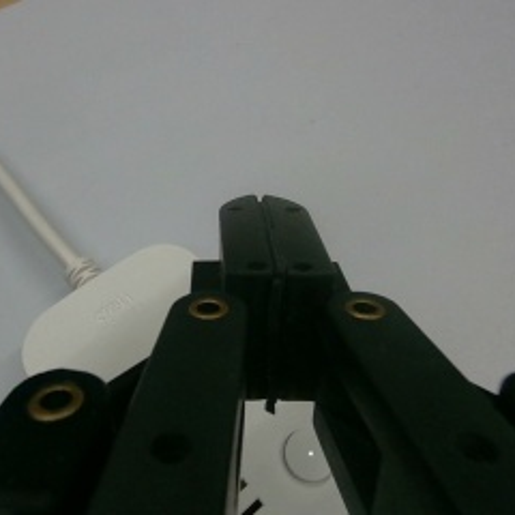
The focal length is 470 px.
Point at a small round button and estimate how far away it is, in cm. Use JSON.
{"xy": [307, 455], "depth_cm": 13.0}
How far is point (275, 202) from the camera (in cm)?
12.0
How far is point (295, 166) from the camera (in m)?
0.23
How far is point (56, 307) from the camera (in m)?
0.16
